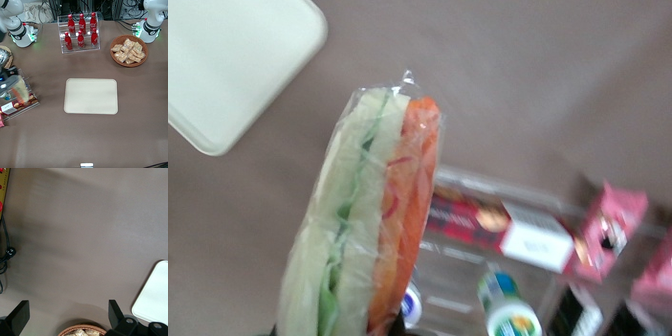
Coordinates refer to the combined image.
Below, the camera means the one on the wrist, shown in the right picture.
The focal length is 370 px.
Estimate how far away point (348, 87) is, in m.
0.513
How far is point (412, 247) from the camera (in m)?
0.134
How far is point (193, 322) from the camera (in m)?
0.629
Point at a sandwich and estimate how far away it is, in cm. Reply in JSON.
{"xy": [358, 240], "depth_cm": 12.6}
